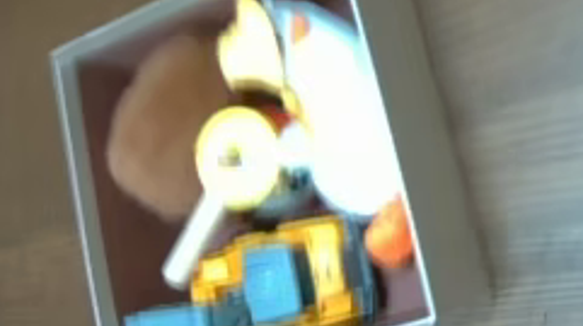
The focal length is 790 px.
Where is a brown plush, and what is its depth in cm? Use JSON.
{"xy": [177, 90], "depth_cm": 43.1}
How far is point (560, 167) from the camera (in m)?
0.413
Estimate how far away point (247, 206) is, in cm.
42.3
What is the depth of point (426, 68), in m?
0.446
